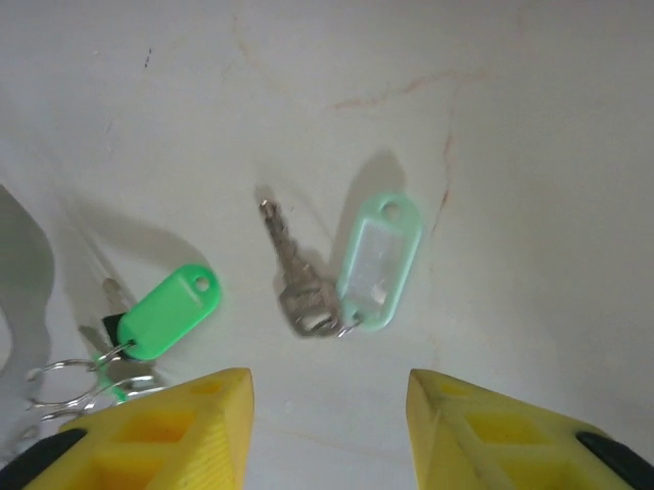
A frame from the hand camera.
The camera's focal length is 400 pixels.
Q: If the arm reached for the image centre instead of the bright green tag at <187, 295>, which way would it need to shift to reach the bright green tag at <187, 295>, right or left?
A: left
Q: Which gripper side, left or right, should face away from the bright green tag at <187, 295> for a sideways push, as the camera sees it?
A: right
